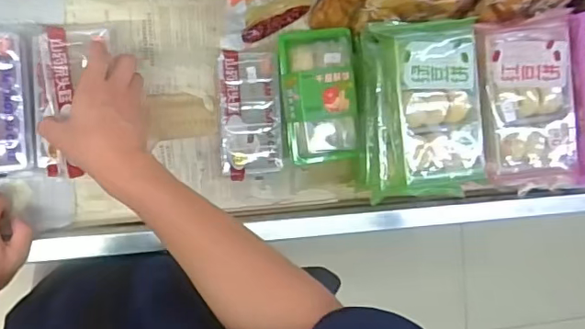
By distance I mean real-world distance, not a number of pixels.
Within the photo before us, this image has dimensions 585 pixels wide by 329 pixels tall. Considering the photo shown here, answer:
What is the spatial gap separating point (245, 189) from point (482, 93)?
29.2cm

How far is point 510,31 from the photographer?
59.0 centimetres

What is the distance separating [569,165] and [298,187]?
29.6 cm

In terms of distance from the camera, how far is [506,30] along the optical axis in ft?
1.94

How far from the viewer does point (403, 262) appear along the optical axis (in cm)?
173.2

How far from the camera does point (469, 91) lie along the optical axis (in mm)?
587

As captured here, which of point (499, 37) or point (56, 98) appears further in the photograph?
point (499, 37)

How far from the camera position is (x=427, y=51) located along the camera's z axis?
0.56 meters

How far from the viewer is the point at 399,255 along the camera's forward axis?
173.4cm

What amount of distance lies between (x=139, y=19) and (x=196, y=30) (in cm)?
7.5

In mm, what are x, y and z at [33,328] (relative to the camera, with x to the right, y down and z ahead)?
(-267, 170, 500)

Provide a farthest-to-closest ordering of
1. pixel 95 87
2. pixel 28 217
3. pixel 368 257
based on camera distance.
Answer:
1. pixel 368 257
2. pixel 28 217
3. pixel 95 87

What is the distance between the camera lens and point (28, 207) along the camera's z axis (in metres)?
0.58

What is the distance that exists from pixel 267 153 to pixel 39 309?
325mm

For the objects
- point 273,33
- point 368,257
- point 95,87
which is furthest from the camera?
point 368,257

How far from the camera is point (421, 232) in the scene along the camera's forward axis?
168.9cm

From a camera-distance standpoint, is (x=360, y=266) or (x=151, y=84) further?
(x=360, y=266)

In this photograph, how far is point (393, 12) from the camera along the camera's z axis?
60.1cm

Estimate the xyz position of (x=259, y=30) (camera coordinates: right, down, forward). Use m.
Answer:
(-0.044, -0.170, 0.643)

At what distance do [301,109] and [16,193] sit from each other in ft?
1.18

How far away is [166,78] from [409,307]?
1341 millimetres

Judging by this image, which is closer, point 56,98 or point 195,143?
point 56,98

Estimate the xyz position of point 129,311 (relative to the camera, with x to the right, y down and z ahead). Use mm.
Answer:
(-146, 131, 448)
